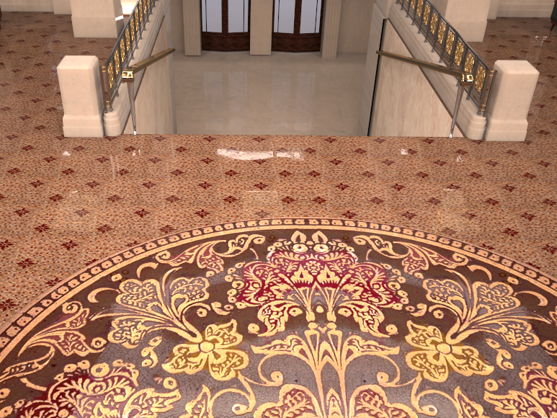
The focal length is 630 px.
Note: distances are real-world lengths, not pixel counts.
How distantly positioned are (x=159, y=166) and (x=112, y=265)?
1.79 metres

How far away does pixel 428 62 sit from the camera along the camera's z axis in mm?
8746

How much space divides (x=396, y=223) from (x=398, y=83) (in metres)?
5.40

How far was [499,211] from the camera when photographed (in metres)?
6.25

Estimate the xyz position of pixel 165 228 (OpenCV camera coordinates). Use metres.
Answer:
(-1.03, 0.18, 5.75)

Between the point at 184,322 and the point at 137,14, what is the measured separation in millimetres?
6043

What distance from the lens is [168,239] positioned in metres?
5.62

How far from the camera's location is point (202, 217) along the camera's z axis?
5944 millimetres

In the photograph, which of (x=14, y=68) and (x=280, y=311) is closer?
(x=280, y=311)

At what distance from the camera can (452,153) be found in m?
7.27

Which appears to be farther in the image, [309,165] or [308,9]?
[308,9]

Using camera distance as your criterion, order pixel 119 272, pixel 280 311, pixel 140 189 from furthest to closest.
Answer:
pixel 140 189
pixel 119 272
pixel 280 311

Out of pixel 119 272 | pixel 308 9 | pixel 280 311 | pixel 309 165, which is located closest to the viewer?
pixel 280 311

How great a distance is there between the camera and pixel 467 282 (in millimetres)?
5275

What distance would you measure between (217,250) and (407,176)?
2.38m

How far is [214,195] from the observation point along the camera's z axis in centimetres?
629

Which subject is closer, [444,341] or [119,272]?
[444,341]

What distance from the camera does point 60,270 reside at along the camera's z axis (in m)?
5.15

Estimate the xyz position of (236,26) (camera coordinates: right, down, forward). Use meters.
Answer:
(-1.23, -5.28, 18.96)

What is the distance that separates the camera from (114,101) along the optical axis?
24.8ft

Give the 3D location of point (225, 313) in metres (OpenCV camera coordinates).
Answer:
(-0.40, 0.80, 4.80)

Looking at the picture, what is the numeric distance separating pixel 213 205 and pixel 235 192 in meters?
0.32

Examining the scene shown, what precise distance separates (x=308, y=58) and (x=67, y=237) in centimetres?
1452
